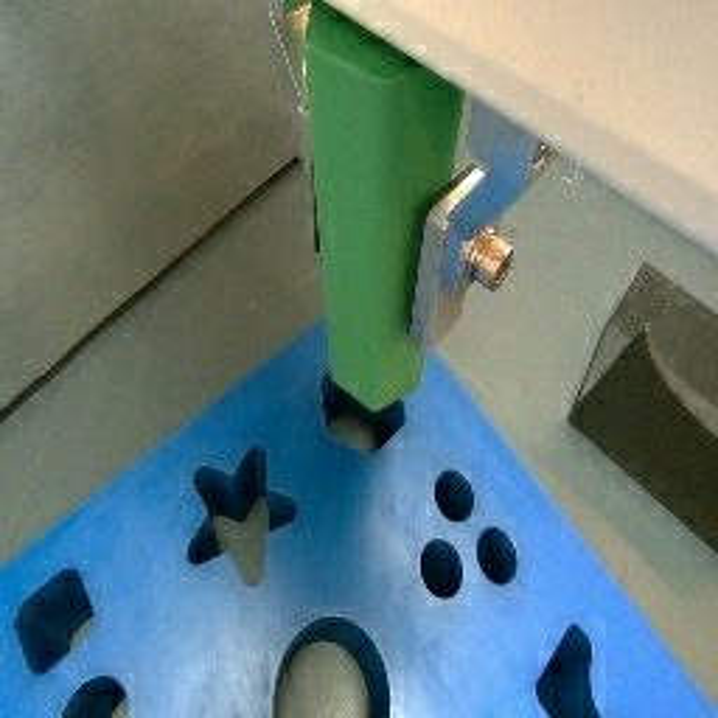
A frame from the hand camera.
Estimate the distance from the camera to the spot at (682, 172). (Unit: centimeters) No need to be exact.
Approximately 6 cm.
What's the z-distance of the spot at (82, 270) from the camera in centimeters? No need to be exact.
Approximately 26 cm.
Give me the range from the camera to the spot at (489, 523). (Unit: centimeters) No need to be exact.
Approximately 20 cm.
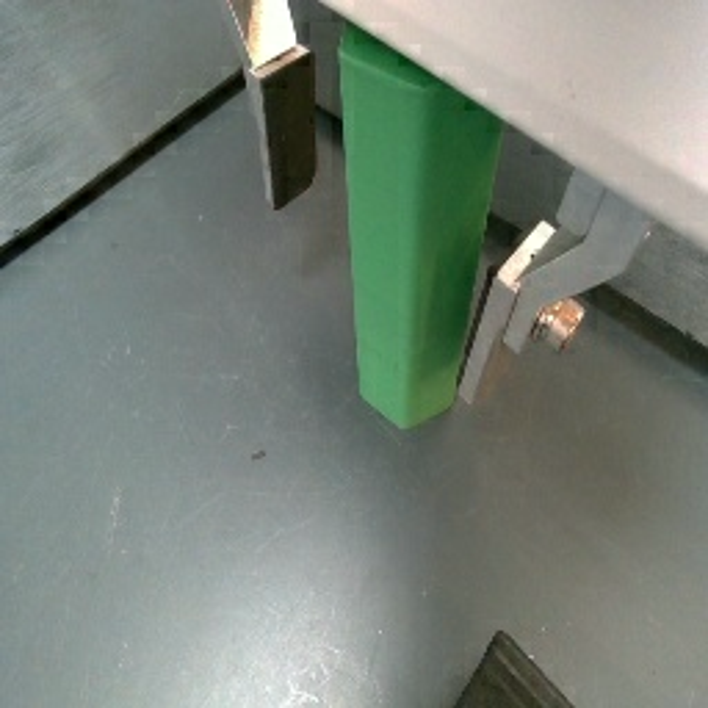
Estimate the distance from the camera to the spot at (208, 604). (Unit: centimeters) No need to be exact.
Approximately 14 cm.
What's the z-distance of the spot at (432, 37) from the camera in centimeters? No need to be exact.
Approximately 7 cm.
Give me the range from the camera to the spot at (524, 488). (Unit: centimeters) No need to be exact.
Approximately 15 cm.
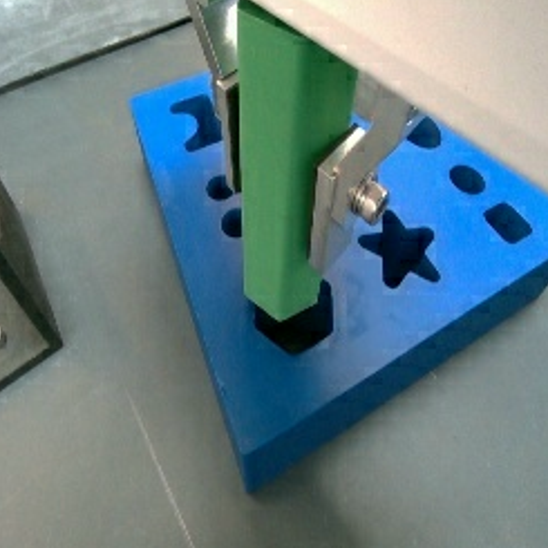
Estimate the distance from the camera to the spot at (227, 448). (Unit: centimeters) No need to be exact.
Approximately 19 cm.
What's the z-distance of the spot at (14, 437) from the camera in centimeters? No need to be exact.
Approximately 19 cm.
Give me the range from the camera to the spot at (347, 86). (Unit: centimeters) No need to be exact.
Approximately 11 cm.
